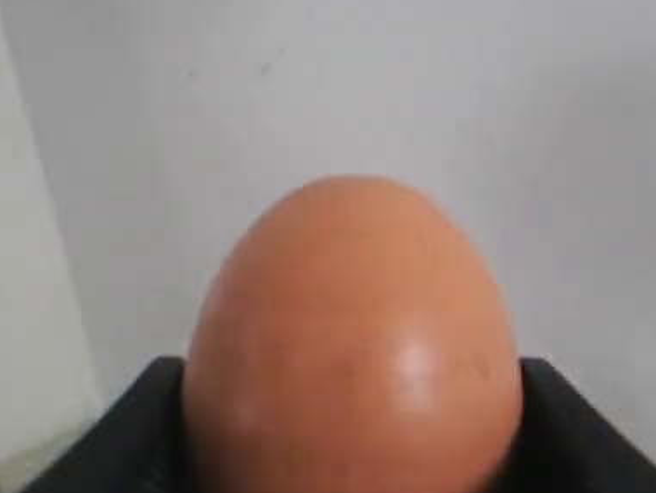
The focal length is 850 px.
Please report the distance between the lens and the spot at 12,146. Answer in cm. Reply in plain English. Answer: 92.1 cm or so.
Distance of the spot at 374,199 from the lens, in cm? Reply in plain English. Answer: Maybe 10.7 cm.
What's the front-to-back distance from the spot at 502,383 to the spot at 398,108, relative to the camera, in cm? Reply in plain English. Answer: By about 47.4 cm.
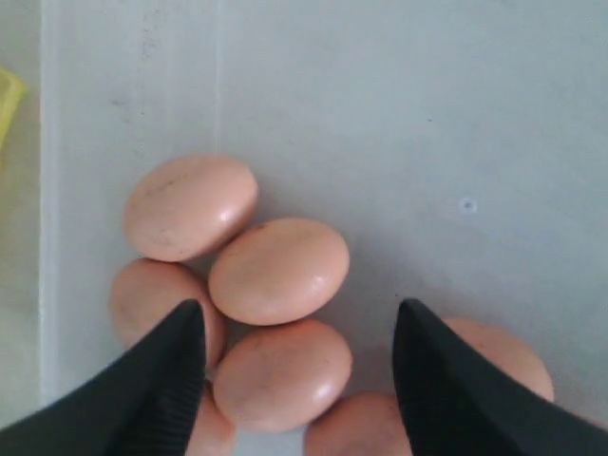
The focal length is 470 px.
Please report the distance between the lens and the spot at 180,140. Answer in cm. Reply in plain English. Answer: 22.6 cm or so.
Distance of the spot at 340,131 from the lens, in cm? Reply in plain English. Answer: Maybe 21.1 cm.
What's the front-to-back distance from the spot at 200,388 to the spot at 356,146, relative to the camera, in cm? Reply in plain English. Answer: By about 9.9 cm.
